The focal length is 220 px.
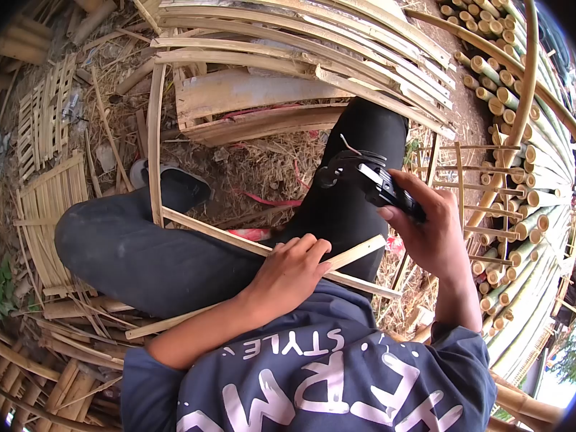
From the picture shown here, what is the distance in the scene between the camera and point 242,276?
39.6 cm

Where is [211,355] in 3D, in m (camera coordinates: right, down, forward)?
(-0.097, 0.179, 0.230)

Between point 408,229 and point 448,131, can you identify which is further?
point 448,131

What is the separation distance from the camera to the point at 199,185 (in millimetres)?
617

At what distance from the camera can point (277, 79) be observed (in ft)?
1.195

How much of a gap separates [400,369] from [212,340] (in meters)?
0.237

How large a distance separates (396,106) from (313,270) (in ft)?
0.945

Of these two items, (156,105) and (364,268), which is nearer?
(156,105)

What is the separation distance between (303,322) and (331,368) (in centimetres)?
10.9

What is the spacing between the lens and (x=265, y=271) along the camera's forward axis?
29.3 cm

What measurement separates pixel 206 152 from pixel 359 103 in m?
0.539

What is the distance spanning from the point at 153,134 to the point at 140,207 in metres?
0.159

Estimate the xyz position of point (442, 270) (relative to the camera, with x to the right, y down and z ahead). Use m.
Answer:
(0.166, 0.056, 0.188)

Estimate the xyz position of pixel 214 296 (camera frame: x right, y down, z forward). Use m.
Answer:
(-0.134, 0.147, 0.368)

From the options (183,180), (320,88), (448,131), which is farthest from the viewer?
(183,180)

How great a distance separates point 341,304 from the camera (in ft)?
1.088

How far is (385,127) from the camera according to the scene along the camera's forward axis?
30.8 centimetres

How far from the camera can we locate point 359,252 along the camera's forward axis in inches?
13.48

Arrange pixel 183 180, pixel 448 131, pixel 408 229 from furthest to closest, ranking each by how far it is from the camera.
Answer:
1. pixel 183 180
2. pixel 448 131
3. pixel 408 229

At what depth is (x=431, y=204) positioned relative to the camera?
17.4 centimetres

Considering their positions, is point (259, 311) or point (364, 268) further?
point (364, 268)

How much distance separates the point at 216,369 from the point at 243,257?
23.8 cm

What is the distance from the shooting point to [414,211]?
0.208m
